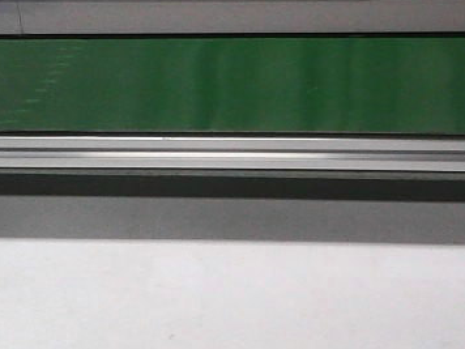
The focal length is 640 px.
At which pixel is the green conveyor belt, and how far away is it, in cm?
(404, 85), 40.5 cm
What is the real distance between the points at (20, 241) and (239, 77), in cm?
16.9
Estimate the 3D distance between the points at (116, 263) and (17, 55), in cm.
18.8
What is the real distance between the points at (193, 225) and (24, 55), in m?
0.18
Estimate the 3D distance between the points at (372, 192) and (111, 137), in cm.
17.2
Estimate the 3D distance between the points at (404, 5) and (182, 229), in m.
0.39
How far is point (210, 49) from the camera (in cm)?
47.6
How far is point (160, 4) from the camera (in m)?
0.69
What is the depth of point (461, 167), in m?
0.36
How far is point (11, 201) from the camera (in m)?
0.42
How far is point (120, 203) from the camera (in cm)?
41.5
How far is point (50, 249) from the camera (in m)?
0.38
